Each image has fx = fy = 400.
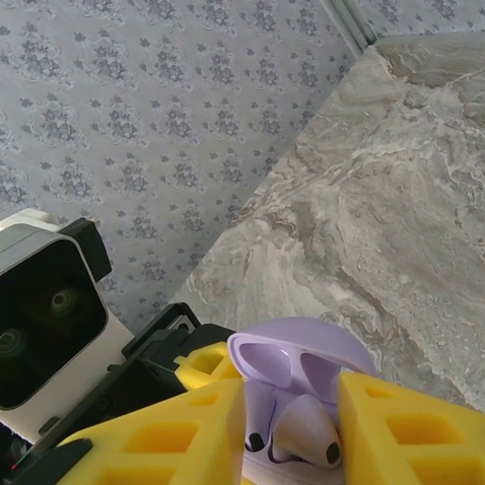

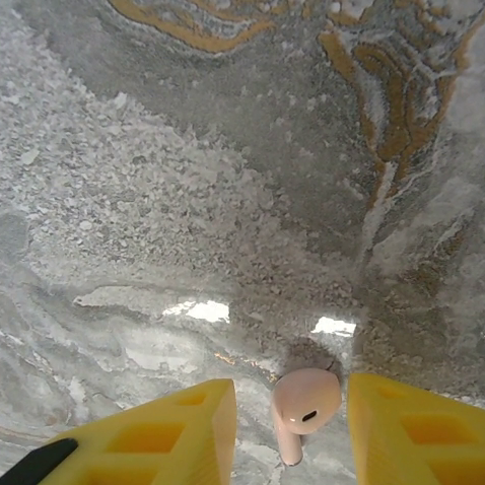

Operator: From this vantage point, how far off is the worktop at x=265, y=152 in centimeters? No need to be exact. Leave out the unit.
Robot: 8
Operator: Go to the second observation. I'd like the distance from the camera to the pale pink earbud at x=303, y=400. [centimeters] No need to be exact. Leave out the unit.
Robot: 9
